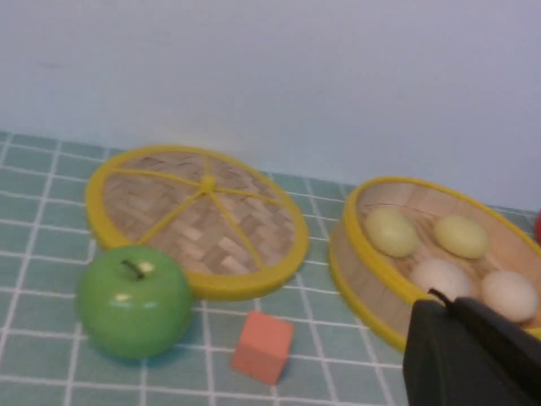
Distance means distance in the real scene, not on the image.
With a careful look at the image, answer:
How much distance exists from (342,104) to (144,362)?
368 millimetres

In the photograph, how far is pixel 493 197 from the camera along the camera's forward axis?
2.383 feet

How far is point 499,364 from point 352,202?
0.44 meters

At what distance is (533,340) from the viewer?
97 millimetres

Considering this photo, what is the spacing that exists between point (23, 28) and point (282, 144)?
302 mm

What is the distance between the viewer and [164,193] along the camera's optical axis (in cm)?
49.4

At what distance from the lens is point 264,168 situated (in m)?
0.64

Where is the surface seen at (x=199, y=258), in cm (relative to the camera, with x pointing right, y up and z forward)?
(-6.3, -4.9, 44.9)

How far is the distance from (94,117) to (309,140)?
251 mm

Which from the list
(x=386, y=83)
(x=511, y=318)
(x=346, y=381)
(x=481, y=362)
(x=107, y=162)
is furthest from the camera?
(x=386, y=83)

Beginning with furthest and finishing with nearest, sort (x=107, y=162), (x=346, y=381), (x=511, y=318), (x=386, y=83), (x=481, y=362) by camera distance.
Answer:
(x=386, y=83), (x=107, y=162), (x=511, y=318), (x=346, y=381), (x=481, y=362)

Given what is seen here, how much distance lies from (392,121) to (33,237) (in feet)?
1.38

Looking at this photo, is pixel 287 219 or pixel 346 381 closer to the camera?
pixel 346 381

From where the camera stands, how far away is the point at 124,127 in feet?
1.86

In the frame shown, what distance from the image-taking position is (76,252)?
0.44 metres

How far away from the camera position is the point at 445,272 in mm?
494

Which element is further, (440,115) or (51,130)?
(440,115)

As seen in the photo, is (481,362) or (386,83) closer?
(481,362)

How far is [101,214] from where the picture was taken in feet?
1.49

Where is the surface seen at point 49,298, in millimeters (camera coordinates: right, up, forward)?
(-174, -75, 393)

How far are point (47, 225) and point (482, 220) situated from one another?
0.46m

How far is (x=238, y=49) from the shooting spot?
53.1 cm

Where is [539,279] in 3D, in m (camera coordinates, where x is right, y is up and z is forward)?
(0.264, -0.076, 0.517)
